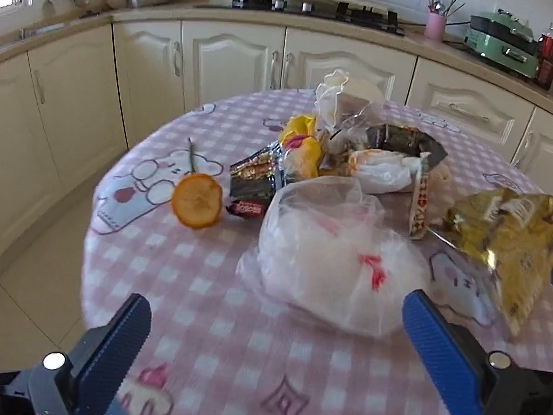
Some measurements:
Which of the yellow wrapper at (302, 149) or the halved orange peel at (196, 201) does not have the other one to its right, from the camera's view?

the yellow wrapper

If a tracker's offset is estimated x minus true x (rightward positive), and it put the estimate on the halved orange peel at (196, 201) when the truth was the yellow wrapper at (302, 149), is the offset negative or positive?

negative

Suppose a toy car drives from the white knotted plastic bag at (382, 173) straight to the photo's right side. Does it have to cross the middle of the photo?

no

